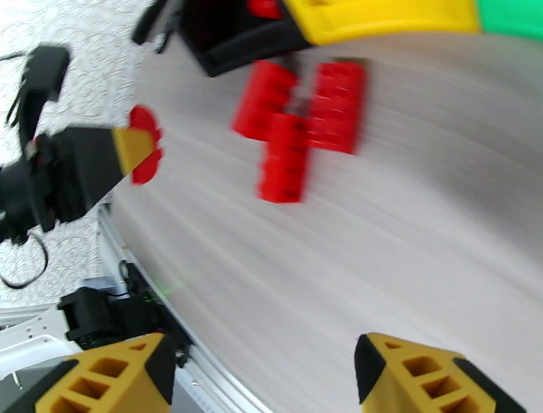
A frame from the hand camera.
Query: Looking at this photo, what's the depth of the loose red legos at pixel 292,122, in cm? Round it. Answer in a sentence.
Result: From the lens, the loose red legos at pixel 292,122 is about 19 cm away.
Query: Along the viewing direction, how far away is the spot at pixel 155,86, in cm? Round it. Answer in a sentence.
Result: The spot at pixel 155,86 sits 39 cm from the camera.
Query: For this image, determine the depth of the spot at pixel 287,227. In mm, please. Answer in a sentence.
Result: Measured from the camera, the spot at pixel 287,227 is 235 mm away.
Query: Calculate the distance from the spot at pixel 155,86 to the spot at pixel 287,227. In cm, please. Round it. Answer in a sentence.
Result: Going straight from the spot at pixel 155,86 to the spot at pixel 287,227 covers 32 cm.
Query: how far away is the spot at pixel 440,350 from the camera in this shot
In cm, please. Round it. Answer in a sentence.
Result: The z-distance from the camera to the spot at pixel 440,350 is 7 cm.
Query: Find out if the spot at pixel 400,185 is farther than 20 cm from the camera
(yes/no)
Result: no
